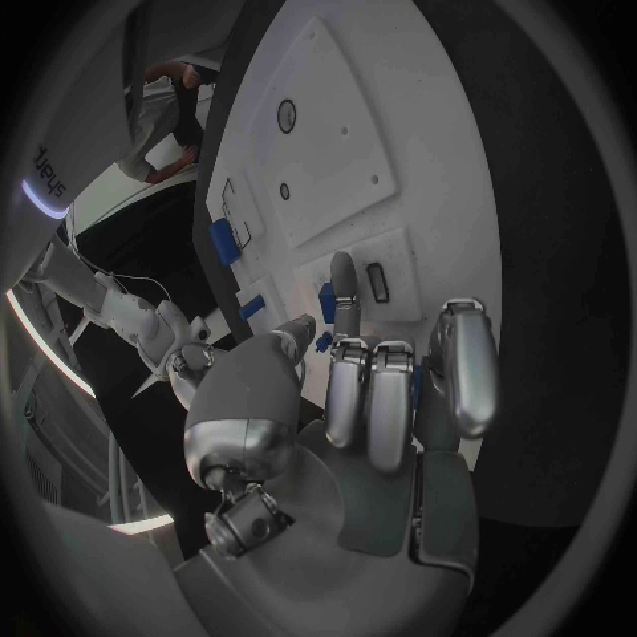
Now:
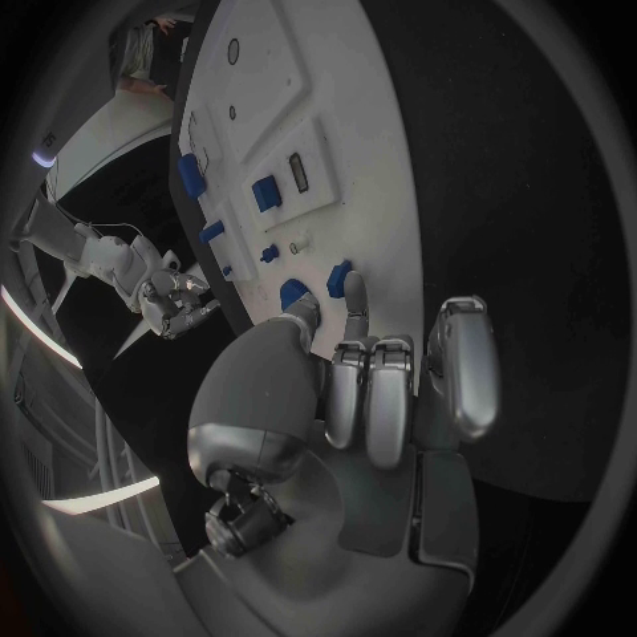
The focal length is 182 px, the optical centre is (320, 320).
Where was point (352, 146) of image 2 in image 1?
[444, 269]
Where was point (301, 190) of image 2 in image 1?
[379, 300]
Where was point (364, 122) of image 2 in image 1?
[462, 248]
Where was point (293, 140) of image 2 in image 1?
[376, 248]
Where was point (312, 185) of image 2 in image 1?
[395, 299]
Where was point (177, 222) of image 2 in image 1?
[197, 268]
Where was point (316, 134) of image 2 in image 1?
[407, 250]
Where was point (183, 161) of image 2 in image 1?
[215, 226]
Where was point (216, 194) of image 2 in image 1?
[255, 265]
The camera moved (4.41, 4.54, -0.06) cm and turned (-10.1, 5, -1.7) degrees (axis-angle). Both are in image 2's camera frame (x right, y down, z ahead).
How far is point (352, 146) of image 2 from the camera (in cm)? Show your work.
Match in image 1: (444, 269)
Lens distortion: too large to triangulate
Depth by eye ≈ 8.7 cm
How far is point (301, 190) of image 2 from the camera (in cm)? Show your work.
Match in image 1: (379, 300)
Lens distortion: too large to triangulate
Depth by eye ≈ 11.9 cm
